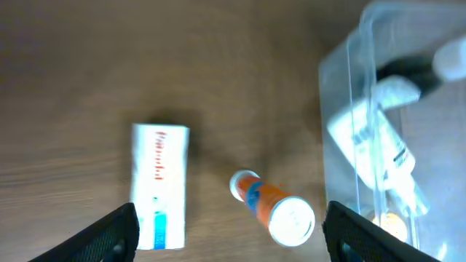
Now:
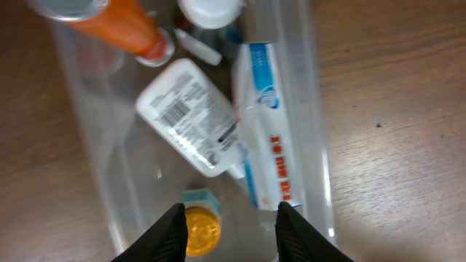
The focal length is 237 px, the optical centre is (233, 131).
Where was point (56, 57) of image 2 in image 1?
[268, 84]
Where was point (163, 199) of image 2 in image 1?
[324, 208]
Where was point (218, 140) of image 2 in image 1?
[393, 160]
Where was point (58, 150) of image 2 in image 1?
[253, 153]
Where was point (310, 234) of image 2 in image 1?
on the gripper
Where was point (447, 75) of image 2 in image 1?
out of view
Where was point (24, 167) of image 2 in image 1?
[224, 162]
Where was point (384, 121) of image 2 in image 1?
out of view
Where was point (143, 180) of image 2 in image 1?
[311, 189]
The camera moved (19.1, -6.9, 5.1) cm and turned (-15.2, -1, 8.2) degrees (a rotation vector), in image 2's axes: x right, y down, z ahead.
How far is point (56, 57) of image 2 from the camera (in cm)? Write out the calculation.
In image 1: (268, 84)
Lens distortion: small
With the camera's turn undone = (268, 84) rotated by (15.2, 1, -8.2) degrees = (263, 8)
Shift in x = 263 - 56 = 207 px
Pixels from centre = 263 - 233 = 30 px
Depth = (focal length · move right - pixels from centre · move ahead) / shift = (237 · 19.1 - 30 · 5.1) / 207 = (4526.7 - 153) / 207 = 4373.7 / 207 = 21.1 cm
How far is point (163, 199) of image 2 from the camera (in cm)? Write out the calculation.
In image 1: (324, 208)
Lens distortion: small
With the camera's turn undone = (324, 208) rotated by (15.2, 1, -8.2) degrees = (330, 130)
Shift in x = 330 - 163 = 167 px
Pixels from centre = 330 - 233 = 97 px
Depth = (focal length · move right - pixels from centre · move ahead) / shift = (237 · 19.1 - 97 · 5.1) / 167 = (4526.7 - 494.7) / 167 = 4032 / 167 = 24.1 cm
